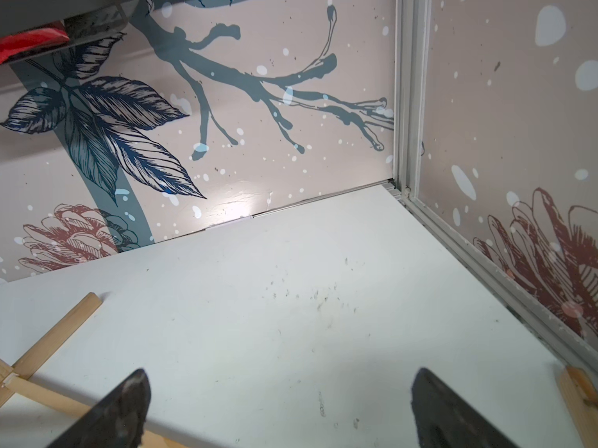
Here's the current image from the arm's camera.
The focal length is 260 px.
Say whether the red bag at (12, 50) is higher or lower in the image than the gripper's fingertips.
Higher

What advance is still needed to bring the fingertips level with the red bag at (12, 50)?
About 281 millimeters

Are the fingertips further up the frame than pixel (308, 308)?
No

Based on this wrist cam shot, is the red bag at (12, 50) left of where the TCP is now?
Yes

